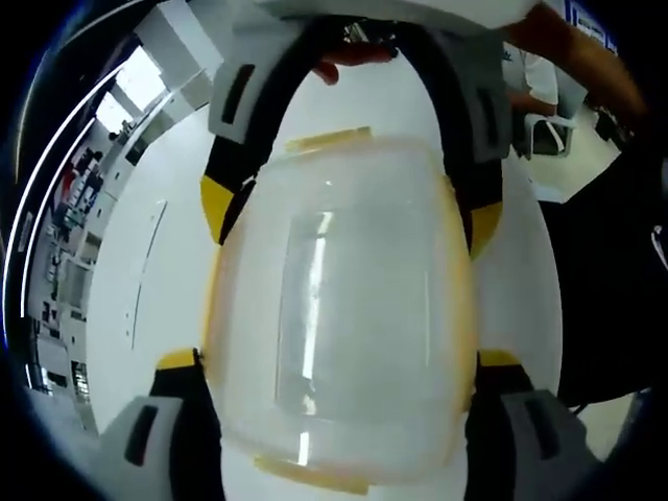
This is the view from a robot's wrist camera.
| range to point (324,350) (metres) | 0.162 |
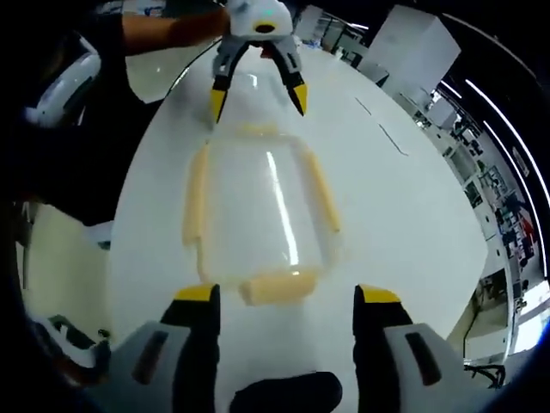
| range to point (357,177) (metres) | 0.275 |
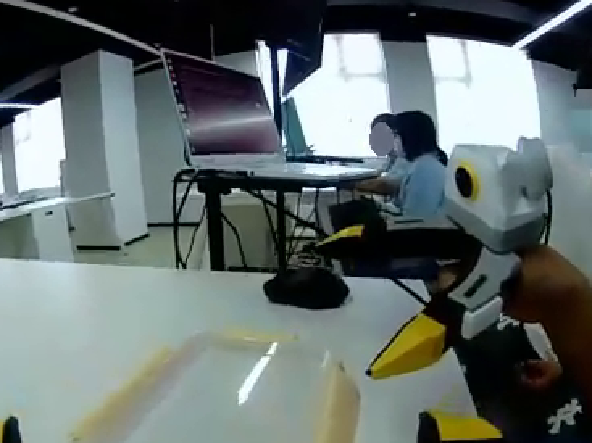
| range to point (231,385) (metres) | 0.226 |
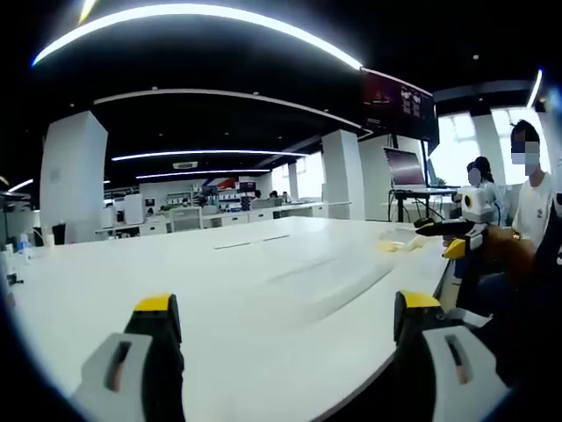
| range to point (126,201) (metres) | 1.796 |
